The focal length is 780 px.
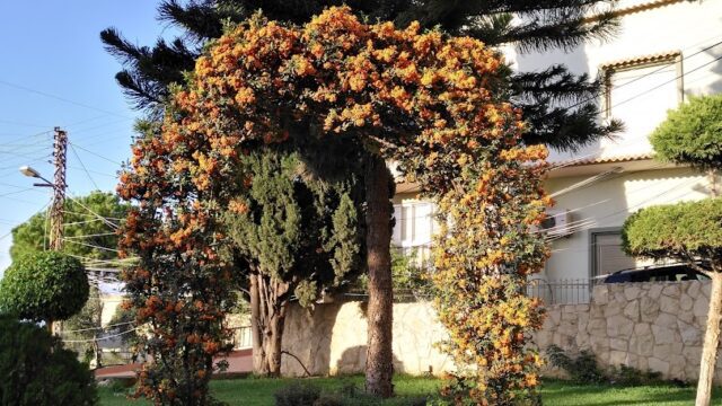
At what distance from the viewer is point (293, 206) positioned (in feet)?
44.0

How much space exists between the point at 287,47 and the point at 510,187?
2353mm

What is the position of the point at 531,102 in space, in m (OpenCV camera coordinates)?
(2.52, -1.49, 11.53)

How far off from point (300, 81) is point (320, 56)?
33 centimetres

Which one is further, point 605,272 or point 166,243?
point 605,272

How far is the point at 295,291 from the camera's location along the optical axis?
1399cm

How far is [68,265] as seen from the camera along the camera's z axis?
47.5ft

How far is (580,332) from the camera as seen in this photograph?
1206 centimetres

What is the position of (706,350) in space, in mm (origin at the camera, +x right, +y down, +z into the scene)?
(3386, 1442, 7645)

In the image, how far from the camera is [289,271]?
44.8ft

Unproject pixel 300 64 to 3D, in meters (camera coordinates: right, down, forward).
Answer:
(-0.53, -1.21, 6.86)

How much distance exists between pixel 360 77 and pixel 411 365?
8115 mm

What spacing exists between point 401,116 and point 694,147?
116 inches

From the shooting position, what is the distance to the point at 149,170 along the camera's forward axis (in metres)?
7.14

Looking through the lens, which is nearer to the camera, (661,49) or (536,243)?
(536,243)

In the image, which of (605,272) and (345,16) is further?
(605,272)

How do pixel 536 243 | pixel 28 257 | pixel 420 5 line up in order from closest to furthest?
pixel 536 243
pixel 420 5
pixel 28 257

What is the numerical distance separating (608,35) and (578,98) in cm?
100

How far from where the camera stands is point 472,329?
624 cm

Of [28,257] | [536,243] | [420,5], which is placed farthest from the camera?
[28,257]

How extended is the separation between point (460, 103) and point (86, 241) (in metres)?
29.8

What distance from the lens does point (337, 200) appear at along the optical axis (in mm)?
13641

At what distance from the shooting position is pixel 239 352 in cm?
1947
